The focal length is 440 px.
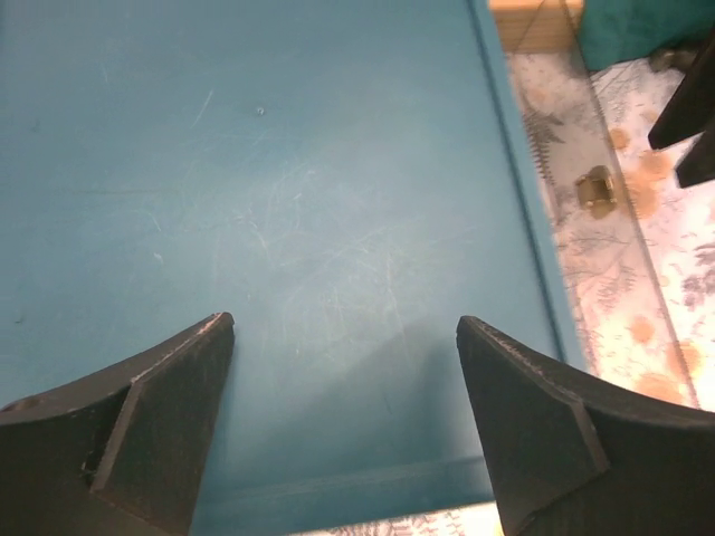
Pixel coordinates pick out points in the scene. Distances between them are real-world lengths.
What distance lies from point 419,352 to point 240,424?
0.224 ft

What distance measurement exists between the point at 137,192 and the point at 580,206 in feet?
1.010

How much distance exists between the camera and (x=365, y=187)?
0.178m

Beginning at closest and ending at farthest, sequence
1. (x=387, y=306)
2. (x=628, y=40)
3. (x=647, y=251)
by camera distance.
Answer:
(x=387, y=306) → (x=647, y=251) → (x=628, y=40)

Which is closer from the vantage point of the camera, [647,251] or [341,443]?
[341,443]

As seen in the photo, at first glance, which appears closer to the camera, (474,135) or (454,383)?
(454,383)

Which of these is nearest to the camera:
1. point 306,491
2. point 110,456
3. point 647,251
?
point 110,456

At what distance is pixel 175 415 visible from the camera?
4.09 inches

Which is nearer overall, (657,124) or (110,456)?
(110,456)

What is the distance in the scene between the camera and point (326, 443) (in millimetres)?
150

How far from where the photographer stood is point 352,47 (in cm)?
19.6

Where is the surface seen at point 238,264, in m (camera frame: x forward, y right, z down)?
(0.166, -0.042, -0.003)

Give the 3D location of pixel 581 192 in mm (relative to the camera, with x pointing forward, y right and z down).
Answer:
(329, 176, -60)

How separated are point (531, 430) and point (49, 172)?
0.623 ft

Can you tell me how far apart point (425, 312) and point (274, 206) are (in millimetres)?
72

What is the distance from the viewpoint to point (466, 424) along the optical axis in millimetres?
155

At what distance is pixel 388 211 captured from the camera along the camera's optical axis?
176 millimetres

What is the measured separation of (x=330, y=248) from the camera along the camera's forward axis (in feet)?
0.558

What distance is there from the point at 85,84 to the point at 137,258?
0.083 m

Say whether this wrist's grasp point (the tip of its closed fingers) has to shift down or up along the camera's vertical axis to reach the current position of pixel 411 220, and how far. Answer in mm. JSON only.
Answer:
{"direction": "up", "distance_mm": 39}

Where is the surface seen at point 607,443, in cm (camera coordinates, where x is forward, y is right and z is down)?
(6.5, 3.9, 2.6)

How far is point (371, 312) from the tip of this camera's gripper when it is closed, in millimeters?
18

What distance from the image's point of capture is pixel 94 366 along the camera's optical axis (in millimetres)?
152

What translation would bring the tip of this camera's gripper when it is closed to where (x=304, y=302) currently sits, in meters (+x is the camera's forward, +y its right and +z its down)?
(0.014, -0.015, -0.007)

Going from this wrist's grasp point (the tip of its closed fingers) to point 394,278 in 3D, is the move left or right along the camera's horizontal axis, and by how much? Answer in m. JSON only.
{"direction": "right", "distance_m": 0.019}

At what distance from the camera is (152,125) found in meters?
0.179

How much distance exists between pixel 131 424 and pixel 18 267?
0.115 m
